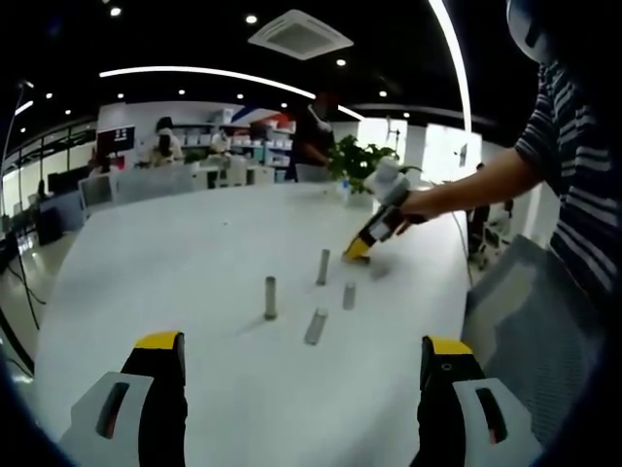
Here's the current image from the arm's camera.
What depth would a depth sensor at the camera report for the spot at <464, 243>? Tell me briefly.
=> 23.2 inches, roughly.
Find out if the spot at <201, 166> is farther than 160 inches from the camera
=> no
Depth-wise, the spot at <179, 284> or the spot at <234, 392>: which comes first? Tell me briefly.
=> The spot at <234, 392> is nearer the lens.
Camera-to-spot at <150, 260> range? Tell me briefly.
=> 12.6 inches or so.
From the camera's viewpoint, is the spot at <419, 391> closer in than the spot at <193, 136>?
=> yes
